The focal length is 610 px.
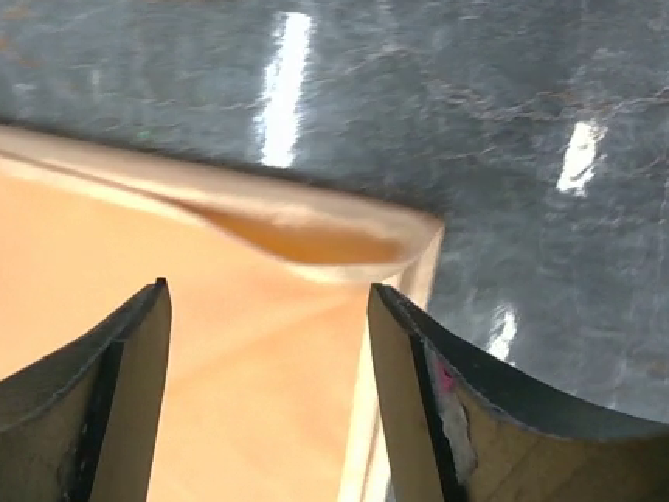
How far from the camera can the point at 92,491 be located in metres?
0.086

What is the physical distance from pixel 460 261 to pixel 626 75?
7.2cm

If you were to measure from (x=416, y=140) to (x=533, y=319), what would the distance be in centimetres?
6.8

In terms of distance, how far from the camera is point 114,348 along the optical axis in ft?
0.329

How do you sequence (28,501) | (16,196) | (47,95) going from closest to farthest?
(28,501) → (47,95) → (16,196)

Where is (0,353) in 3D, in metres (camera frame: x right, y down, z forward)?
(-0.158, 0.049, 0.277)

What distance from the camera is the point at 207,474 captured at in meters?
0.264

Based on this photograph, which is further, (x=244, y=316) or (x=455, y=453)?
(x=244, y=316)

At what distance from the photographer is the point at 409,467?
0.112 metres

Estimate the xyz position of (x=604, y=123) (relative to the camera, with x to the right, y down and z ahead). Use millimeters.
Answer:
(76, -36, 176)

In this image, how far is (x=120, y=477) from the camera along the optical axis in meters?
0.100

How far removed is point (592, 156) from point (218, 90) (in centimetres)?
11.9

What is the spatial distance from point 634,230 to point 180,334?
16.5cm

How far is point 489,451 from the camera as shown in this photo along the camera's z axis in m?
0.070

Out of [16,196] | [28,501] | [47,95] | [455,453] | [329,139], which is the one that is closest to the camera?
[28,501]

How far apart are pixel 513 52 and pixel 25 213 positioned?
0.650 feet

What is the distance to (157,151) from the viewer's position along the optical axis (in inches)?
8.57

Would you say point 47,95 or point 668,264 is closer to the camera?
point 668,264

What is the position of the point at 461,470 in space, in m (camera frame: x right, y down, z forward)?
(0.016, 0.028, 0.081)

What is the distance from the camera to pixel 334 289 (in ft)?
0.713

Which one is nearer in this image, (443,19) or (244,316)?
(443,19)

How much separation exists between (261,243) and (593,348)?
0.113 metres

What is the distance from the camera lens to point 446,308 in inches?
8.22
